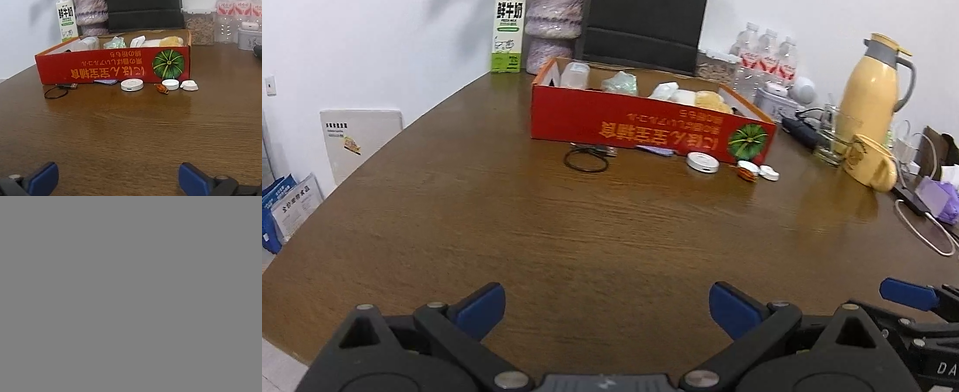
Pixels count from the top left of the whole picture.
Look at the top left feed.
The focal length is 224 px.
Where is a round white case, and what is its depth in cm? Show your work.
Location: (132, 85)
Opposite edges: (120, 85), (143, 85)
Size in the image = 143 - 120 = 23 px
Physical size ≈ 4.1 cm
Depth = focal length * physical size / size in the image = 224 * 4.1 / 23 = 39.9 cm
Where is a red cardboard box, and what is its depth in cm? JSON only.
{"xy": [113, 72], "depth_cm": 42.6}
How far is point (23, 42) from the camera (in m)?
1.060
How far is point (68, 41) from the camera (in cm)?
59.3
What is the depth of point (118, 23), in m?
0.739
